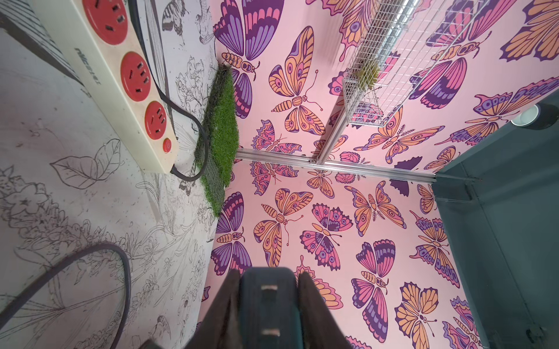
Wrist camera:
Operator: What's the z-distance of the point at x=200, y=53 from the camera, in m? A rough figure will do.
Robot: ~0.39 m.
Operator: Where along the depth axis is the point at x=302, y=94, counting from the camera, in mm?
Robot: ~621 mm.
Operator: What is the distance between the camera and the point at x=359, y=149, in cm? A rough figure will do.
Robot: ~82 cm.
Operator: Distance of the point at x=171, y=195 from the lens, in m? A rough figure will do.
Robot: ~0.32 m.
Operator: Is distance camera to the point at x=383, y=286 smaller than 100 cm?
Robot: Yes.
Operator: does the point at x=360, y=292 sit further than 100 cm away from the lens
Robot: No.
